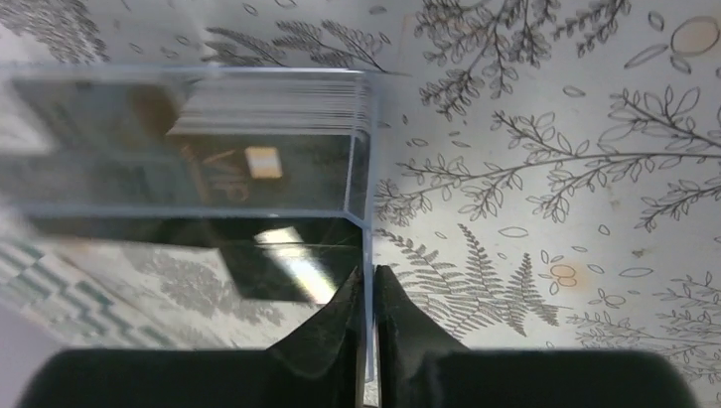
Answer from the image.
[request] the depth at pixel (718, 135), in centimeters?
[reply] 11 centimeters
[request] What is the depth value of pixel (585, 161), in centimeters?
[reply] 13 centimeters
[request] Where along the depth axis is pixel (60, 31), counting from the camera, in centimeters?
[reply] 17 centimeters
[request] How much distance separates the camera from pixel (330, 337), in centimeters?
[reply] 8 centimeters
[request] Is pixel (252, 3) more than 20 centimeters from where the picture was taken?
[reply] no
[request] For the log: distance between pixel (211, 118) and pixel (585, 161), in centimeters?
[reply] 12 centimeters
